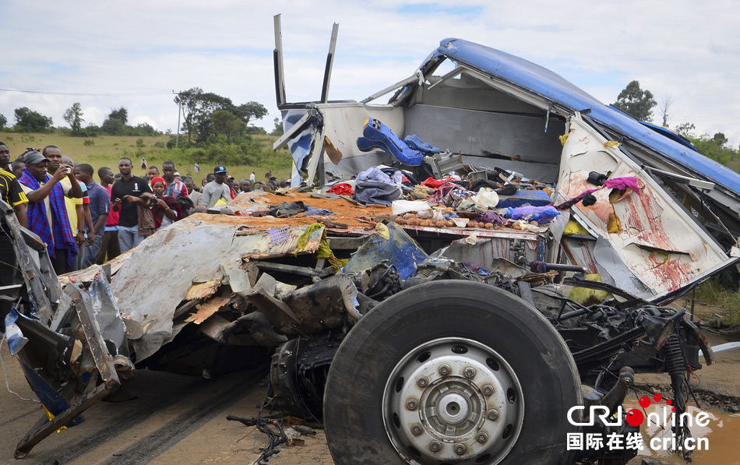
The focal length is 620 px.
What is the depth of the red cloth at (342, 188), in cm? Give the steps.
Opposite edges: (326, 191), (354, 192)
True size ~ 35.8 cm
Apparent size = sqrt((354 - 326)**2 + (192 - 191)**2) = 28 px
Distance from the camera = focal length * true size / apparent size = 620 * 35.8 / 28 = 792.7 cm
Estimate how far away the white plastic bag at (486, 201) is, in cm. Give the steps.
Opposite edges: (471, 198), (499, 198)
True size ~ 30.9 cm
Apparent size = 499 - 471 = 28 px
Distance from the camera = focal length * true size / apparent size = 620 * 30.9 / 28 = 684.2 cm
